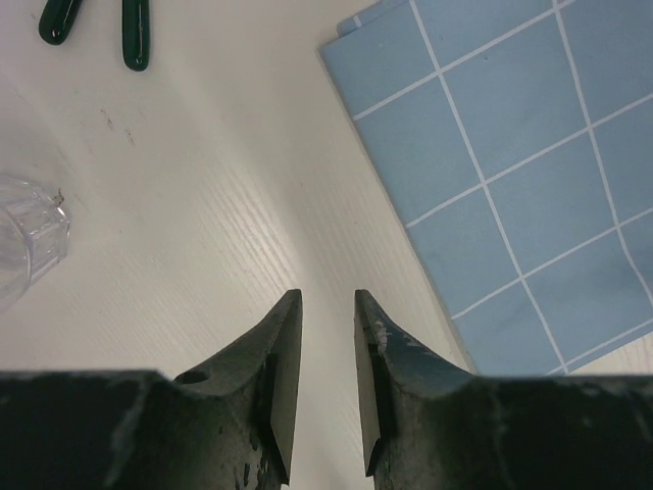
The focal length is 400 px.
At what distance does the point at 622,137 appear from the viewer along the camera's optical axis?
0.28m

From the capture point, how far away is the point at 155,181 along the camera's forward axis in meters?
0.26

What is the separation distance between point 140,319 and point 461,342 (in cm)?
24.5

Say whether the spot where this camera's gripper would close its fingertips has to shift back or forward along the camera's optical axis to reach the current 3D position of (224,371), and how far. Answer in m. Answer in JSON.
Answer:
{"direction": "back", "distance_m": 0.073}

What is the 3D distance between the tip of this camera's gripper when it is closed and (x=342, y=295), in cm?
14.9

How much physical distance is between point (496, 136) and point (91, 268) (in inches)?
11.53

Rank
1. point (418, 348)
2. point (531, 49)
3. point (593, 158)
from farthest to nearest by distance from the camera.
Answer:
point (593, 158), point (531, 49), point (418, 348)

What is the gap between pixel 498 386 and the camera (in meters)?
0.03

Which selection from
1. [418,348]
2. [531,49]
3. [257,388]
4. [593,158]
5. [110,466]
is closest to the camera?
[110,466]

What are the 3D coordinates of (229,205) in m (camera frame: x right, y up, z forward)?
(-0.070, 0.026, 0.269)

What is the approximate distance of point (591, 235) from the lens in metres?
0.30

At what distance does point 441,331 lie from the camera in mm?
313

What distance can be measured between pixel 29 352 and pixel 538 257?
15.05 inches

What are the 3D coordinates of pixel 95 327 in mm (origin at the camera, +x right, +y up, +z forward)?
(-171, -60, 285)

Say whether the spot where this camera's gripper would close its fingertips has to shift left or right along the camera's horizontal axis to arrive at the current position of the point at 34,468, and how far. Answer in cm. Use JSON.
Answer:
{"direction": "left", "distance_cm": 2.0}

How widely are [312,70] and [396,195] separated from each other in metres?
0.10

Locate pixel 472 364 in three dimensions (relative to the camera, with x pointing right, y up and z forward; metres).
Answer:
(0.114, -0.098, 0.323)

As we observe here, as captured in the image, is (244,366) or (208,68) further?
(208,68)

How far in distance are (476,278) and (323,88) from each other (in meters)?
0.18

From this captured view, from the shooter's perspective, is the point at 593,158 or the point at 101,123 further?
the point at 593,158

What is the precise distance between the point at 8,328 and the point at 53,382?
1.060ft

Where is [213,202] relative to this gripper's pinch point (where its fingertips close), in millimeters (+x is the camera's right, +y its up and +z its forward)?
(-78, 47, 118)

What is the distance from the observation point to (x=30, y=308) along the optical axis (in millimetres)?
276

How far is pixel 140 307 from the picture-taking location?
284 mm

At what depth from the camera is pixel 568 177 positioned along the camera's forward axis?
28.4 cm

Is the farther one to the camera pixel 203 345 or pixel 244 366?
pixel 203 345

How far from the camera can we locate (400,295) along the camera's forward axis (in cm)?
30.1
